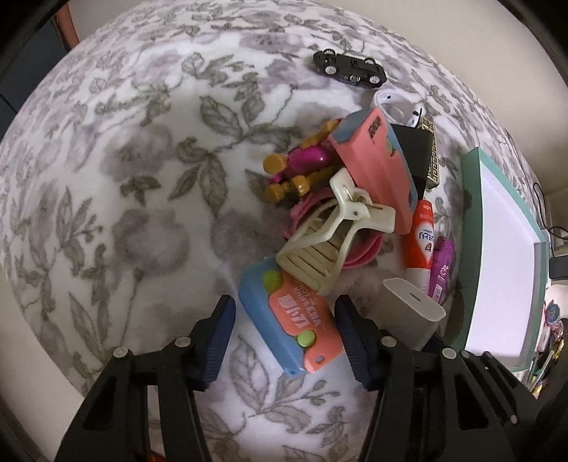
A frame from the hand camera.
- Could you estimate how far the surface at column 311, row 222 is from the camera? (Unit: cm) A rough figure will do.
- 12 cm from the camera.
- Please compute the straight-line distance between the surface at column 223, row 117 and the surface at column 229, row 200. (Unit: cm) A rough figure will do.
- Approximately 7 cm.
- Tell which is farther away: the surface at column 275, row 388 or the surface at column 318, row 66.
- The more distant is the surface at column 318, row 66.
